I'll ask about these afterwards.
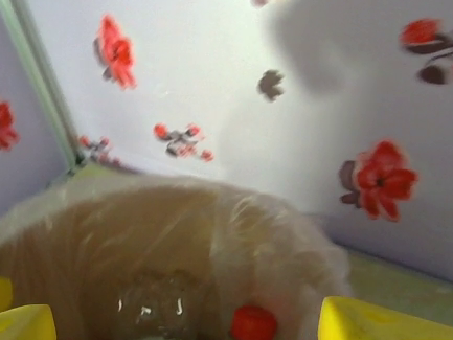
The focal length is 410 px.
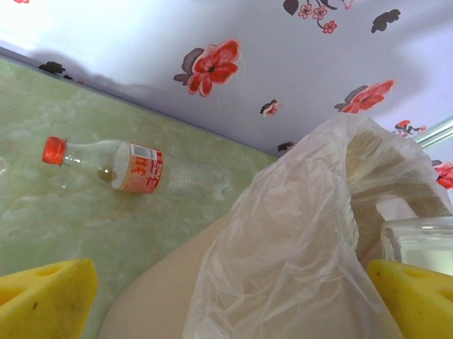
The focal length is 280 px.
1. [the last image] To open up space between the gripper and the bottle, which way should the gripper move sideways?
right
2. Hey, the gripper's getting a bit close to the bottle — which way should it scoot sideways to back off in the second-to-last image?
right
